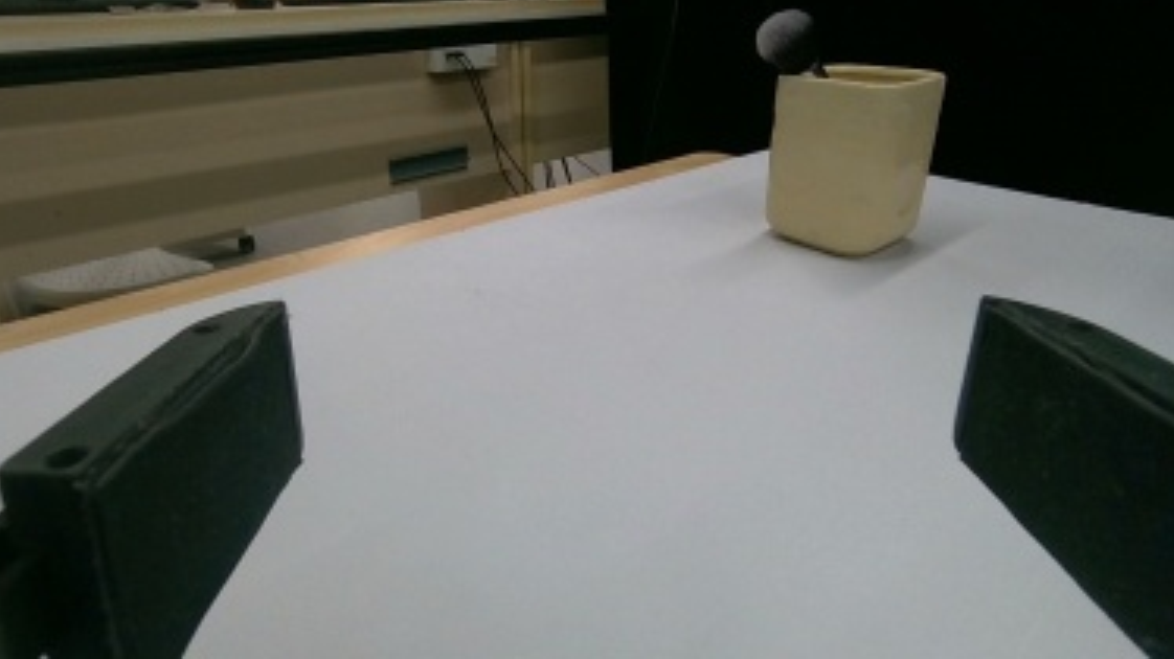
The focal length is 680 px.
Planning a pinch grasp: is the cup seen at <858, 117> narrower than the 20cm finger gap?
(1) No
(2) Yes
2
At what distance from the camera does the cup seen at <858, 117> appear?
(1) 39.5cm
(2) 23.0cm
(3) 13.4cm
1
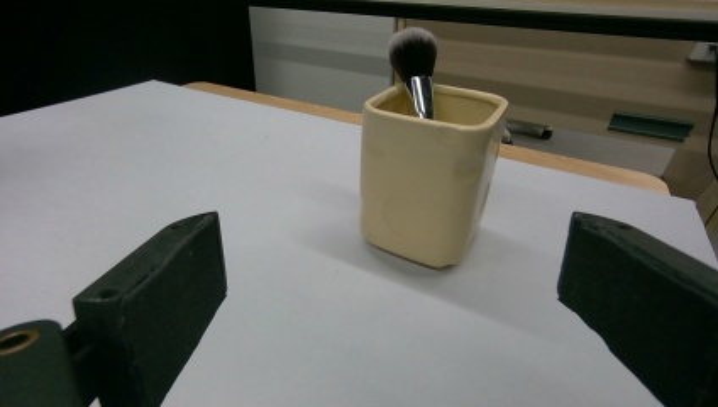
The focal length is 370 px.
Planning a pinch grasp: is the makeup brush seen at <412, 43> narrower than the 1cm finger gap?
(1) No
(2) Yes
1
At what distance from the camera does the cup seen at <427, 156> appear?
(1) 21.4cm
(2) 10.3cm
1
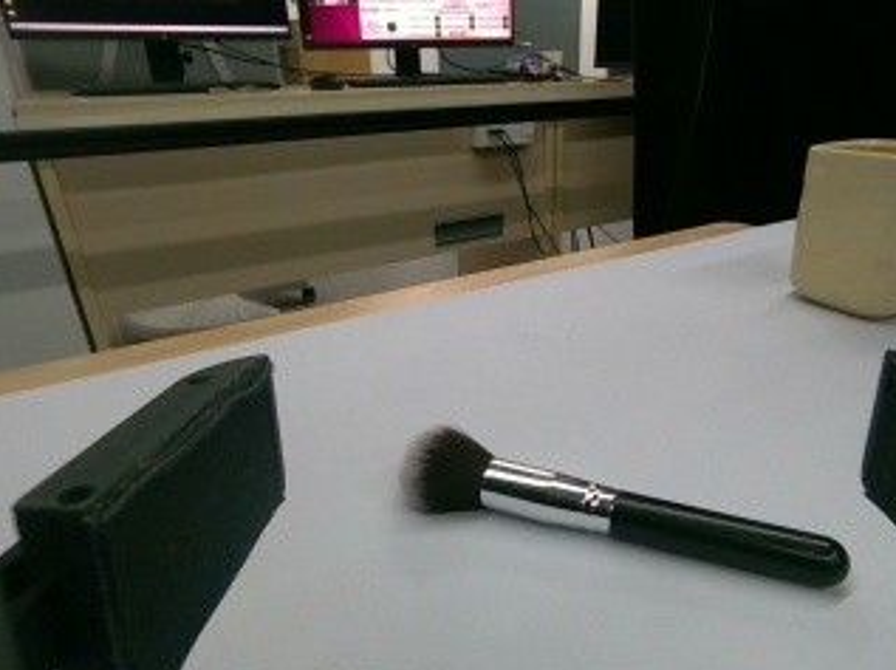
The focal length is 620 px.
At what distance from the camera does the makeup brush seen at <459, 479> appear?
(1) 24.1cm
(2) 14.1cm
1
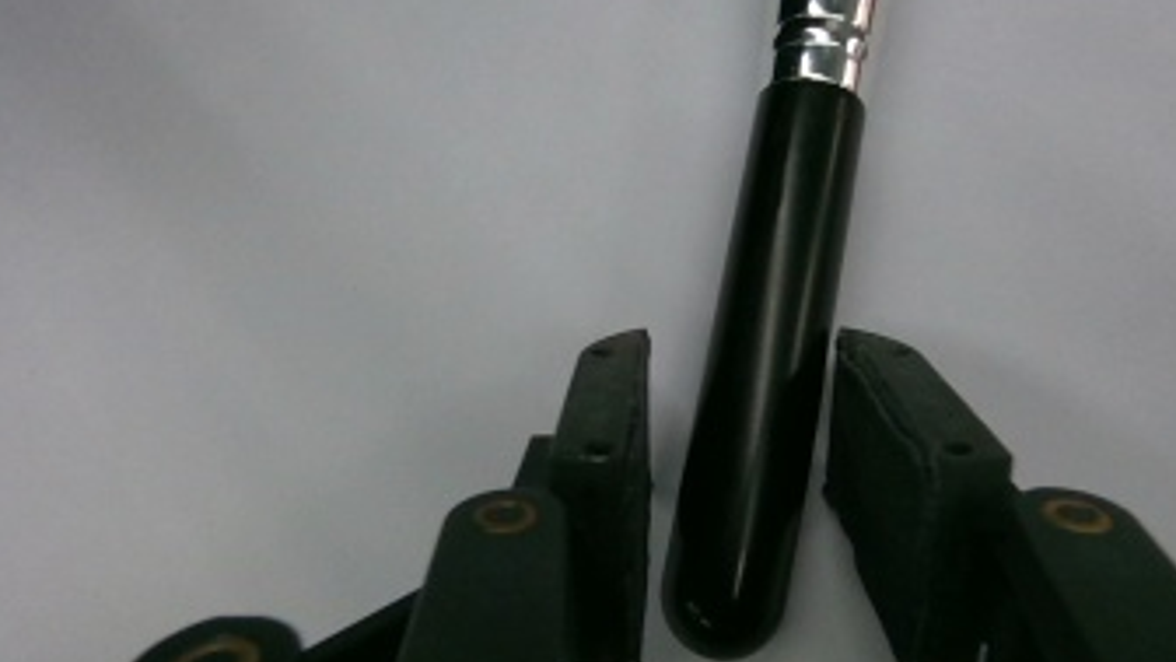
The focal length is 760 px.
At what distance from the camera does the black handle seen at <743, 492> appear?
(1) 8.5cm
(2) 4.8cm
1
